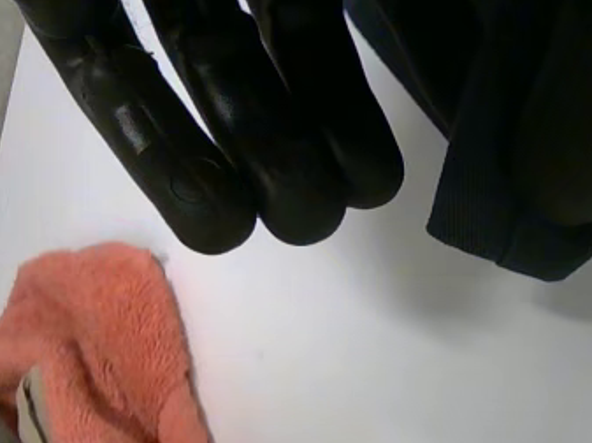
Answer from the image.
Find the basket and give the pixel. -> The camera can't see the basket from here.
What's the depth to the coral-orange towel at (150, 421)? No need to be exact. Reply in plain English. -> 26 cm.
